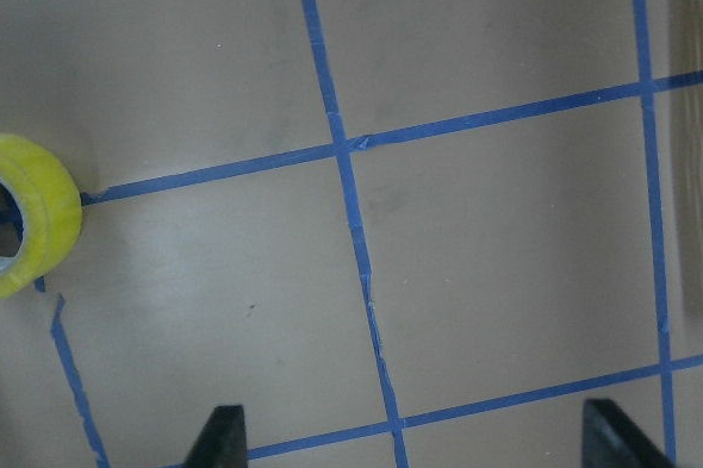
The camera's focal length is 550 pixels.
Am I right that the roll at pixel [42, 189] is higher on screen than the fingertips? Yes.
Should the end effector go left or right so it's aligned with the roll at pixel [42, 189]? For the roll at pixel [42, 189], it's left.
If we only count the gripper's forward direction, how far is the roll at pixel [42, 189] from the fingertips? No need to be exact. 22cm from the fingertips.
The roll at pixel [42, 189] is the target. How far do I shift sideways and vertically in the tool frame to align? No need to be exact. It's 23cm left and 5cm up.
